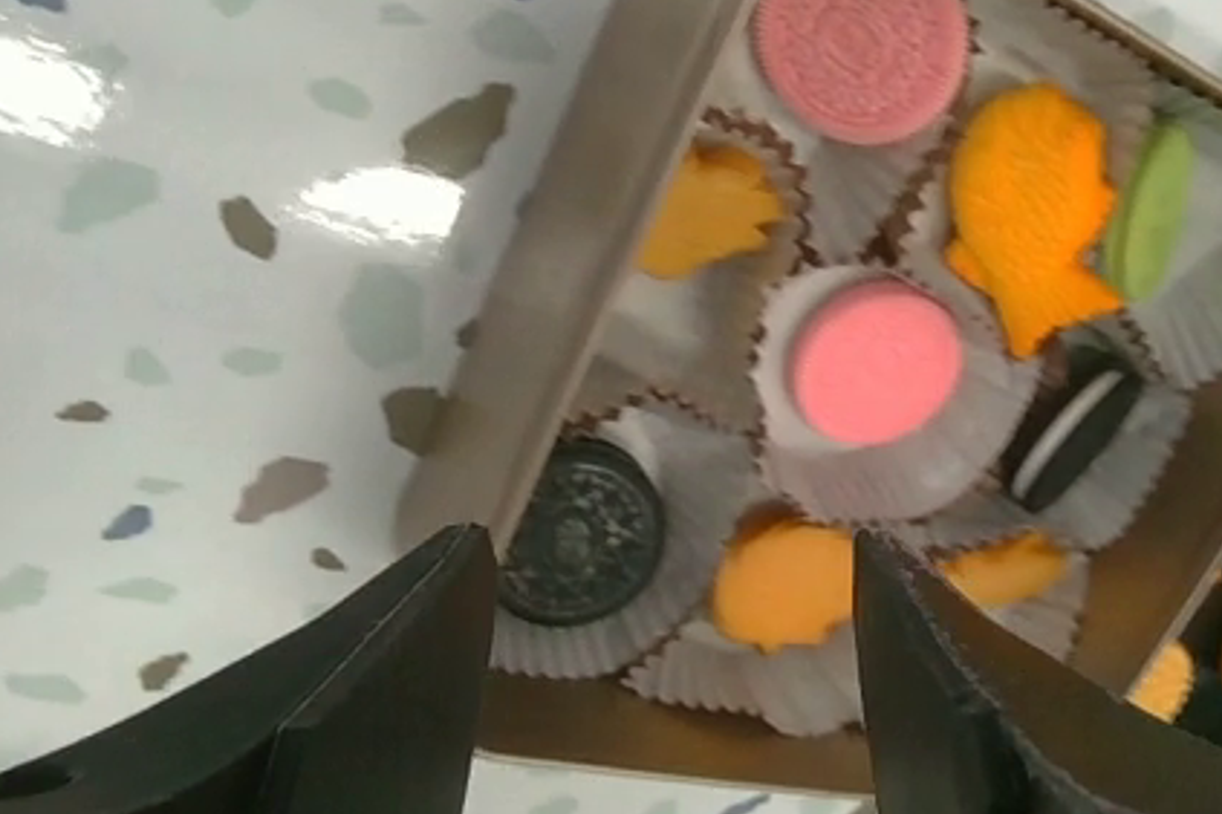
To pick up the cookie, how wide is it across?
A: 3.3 inches
B: 1.7 inches
B

Estimate the camera's range to the bronze tin.
A: 12.9 inches
B: 8.7 inches
B

Not the pixel distance, the real one: how far is the cookie @ (876, 365) from the bronze tin @ (547, 255)?
A: 1.3 inches
B: 2.2 inches
C: 0.8 inches
D: 3.7 inches
D

